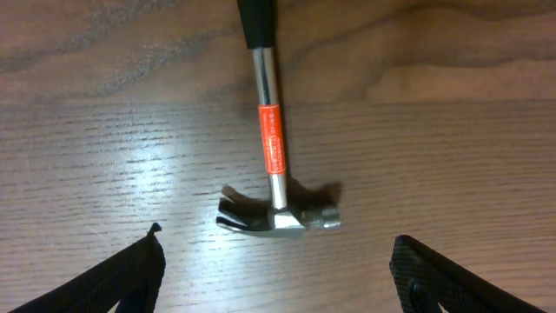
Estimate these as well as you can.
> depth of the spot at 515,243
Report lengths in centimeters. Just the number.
18.7
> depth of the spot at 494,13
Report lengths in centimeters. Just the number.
12.5
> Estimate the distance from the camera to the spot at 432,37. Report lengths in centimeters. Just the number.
12.8
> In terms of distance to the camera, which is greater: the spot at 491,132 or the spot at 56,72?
spot at 491,132
